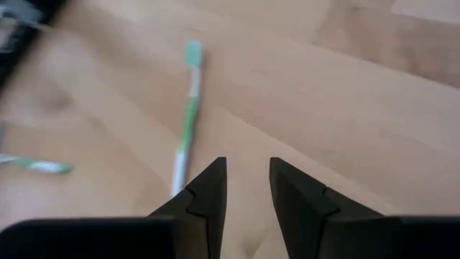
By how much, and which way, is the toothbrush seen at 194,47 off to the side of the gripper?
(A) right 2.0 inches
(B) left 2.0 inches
(B) left 2.0 inches
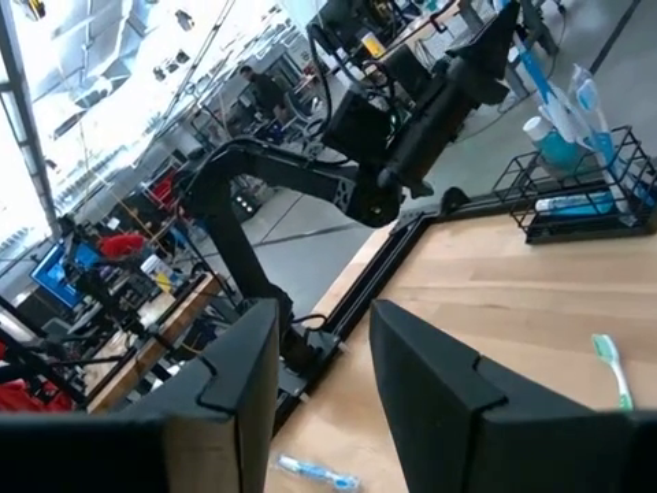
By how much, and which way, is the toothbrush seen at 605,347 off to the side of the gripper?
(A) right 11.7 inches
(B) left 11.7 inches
(A) right 11.7 inches
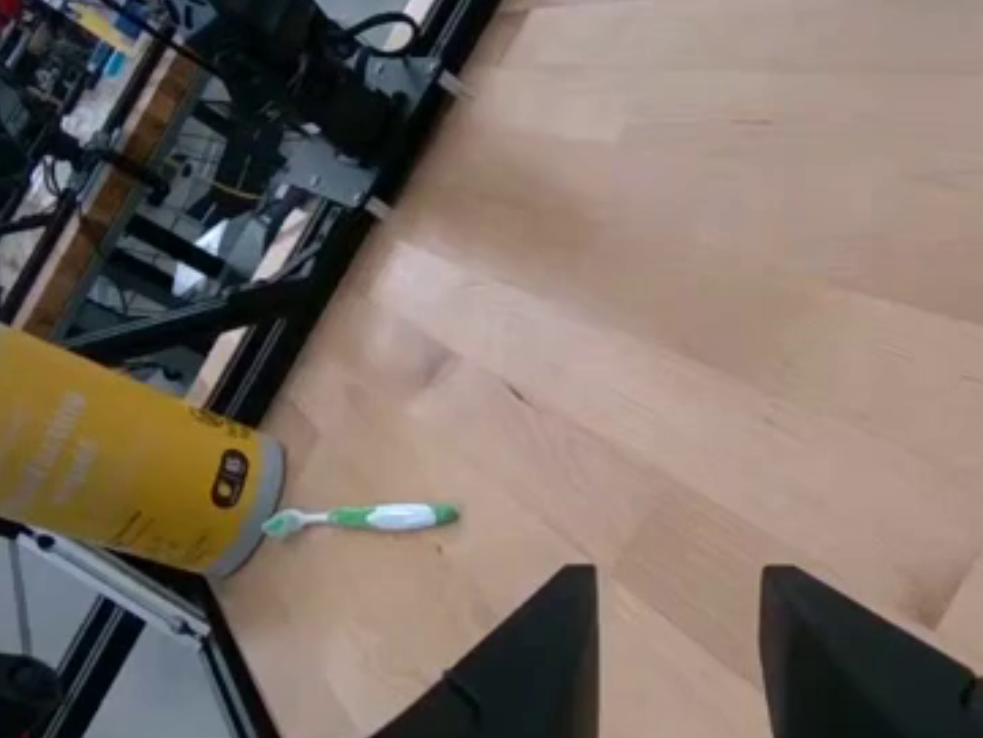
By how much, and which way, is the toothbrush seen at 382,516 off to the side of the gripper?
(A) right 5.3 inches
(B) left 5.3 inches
(B) left 5.3 inches
